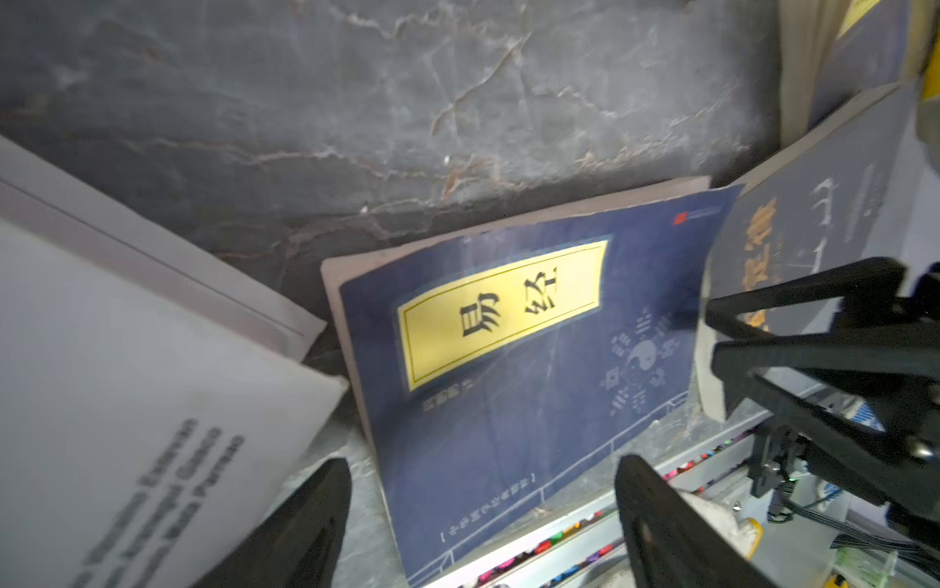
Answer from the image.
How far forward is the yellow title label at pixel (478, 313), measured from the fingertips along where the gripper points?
Approximately 4.2 centimetres
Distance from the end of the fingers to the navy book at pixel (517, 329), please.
Approximately 5.5 centimetres
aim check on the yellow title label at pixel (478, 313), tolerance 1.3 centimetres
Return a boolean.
False
